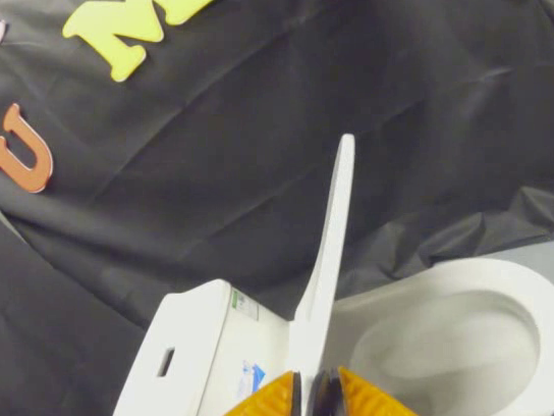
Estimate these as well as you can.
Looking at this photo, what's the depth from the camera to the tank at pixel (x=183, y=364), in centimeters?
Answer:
Approximately 43.7 cm.
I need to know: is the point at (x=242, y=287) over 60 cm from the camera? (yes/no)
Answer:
yes
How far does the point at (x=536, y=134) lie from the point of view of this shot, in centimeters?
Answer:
It's about 68.3 cm away.
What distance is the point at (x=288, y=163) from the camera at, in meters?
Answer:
It's roughly 0.930 m from the lens.
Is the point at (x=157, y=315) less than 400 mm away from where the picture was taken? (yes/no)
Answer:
no
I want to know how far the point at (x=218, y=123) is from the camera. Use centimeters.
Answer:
Roughly 87.0 cm from the viewpoint.
